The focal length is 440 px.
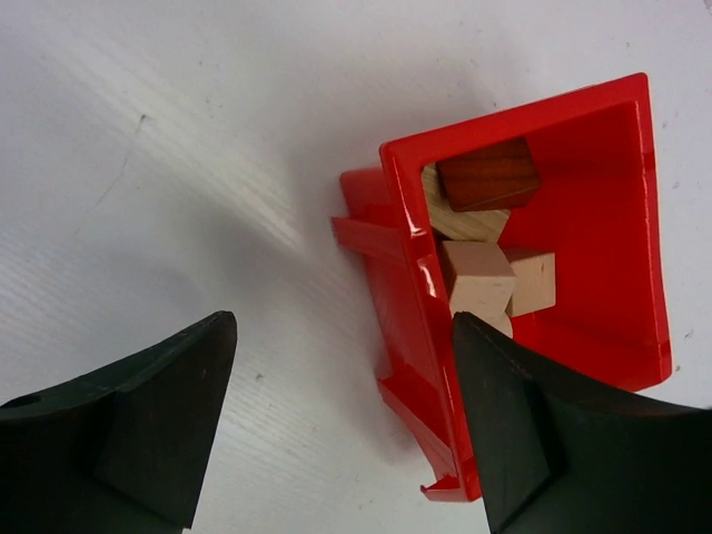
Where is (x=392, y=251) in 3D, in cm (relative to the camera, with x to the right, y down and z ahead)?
(1.0, -0.7, 15.7)

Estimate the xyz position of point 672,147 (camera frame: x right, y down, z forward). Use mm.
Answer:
(214, -85, 296)

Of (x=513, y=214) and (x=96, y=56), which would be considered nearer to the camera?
(x=96, y=56)

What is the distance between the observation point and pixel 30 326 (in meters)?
0.169

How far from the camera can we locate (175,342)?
112 mm

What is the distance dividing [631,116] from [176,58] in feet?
0.596

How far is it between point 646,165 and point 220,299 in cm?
18.9

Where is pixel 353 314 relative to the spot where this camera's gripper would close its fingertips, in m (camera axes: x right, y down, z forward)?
(0.003, -0.002, 0.074)

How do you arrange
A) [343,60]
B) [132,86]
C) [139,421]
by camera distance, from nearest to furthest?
[139,421]
[132,86]
[343,60]

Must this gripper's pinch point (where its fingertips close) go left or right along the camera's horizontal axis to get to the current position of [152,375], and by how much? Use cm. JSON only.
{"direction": "left", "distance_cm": 3.6}

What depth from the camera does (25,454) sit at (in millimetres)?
57

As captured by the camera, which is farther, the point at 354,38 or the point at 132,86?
the point at 354,38

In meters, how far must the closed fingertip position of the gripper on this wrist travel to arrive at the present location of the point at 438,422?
0.065

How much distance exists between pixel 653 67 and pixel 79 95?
32.4 cm

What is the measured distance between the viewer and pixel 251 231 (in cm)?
19.5

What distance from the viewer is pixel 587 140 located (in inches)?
7.37

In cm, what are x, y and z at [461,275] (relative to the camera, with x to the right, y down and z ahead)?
(4.4, 0.2, 19.4)

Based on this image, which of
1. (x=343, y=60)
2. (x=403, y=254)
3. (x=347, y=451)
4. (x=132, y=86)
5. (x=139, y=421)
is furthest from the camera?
(x=347, y=451)

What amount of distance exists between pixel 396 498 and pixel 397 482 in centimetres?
1.1

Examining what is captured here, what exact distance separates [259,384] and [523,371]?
0.149 meters

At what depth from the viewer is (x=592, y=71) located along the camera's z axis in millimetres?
259

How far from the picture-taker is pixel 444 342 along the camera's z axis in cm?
14.8

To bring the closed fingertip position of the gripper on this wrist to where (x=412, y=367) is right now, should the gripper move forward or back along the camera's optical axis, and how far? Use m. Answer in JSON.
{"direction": "forward", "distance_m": 0.053}

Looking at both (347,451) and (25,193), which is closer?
(25,193)

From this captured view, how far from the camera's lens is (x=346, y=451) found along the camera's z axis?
0.768ft

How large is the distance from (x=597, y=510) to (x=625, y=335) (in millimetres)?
175

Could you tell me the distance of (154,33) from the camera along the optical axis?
0.168 m
